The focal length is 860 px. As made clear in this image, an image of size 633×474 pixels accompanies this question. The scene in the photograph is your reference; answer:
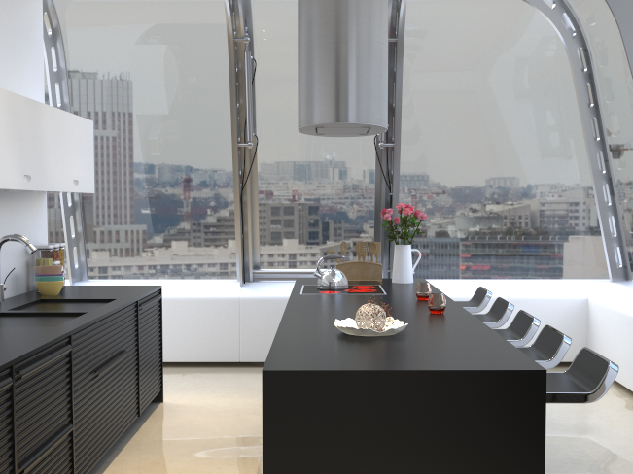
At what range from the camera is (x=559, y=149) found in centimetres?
764

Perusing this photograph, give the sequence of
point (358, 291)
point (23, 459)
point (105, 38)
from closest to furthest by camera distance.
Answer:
1. point (23, 459)
2. point (358, 291)
3. point (105, 38)

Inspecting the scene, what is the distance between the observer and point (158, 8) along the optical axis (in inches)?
282

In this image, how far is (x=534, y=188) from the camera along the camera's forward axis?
7760 millimetres

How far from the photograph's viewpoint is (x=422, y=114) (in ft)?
24.8

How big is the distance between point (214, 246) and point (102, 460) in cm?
336

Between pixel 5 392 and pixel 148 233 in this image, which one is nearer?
pixel 5 392

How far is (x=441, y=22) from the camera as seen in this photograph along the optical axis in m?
7.23

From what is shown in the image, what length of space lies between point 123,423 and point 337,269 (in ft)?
6.02

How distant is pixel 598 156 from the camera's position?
7639 millimetres

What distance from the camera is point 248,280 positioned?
26.4 feet

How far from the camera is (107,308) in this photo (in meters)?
4.86

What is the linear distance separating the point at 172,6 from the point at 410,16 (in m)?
1.96

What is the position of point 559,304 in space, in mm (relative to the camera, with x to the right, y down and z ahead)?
(2132, 593, 7517)

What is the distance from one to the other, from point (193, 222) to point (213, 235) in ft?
0.69

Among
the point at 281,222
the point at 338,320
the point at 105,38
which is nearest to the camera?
the point at 338,320

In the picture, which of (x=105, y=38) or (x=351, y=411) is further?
(x=105, y=38)

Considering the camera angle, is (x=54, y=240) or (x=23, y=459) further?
(x=54, y=240)

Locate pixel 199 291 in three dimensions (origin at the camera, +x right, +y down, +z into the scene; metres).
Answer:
(-1.03, 0.49, 7.66)

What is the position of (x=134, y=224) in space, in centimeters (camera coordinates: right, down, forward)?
(-166, -11, 791)

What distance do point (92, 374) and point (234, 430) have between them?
4.43 ft

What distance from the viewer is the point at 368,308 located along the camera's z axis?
389 centimetres

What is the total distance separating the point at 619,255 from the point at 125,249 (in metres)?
4.55
